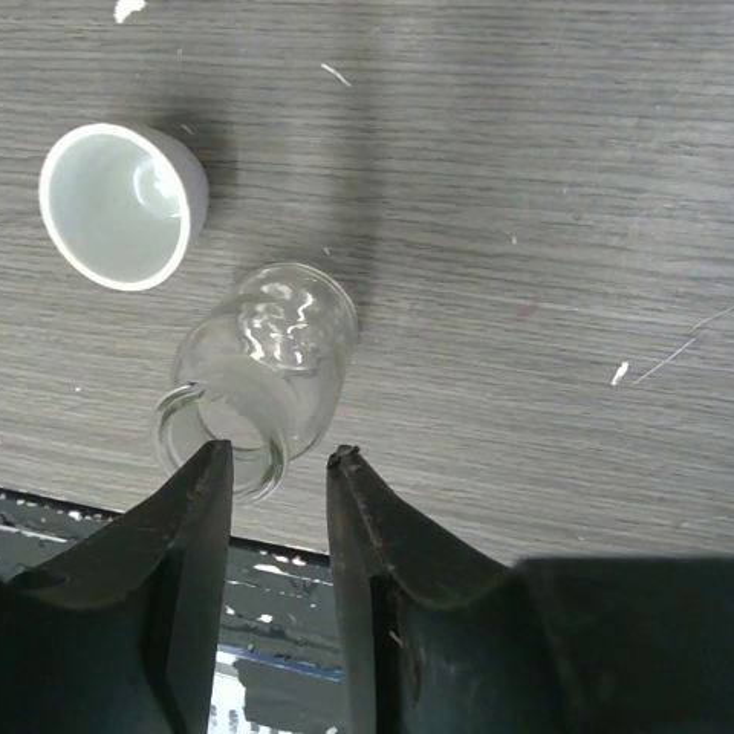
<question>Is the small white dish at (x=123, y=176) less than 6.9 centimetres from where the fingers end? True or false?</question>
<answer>false</answer>
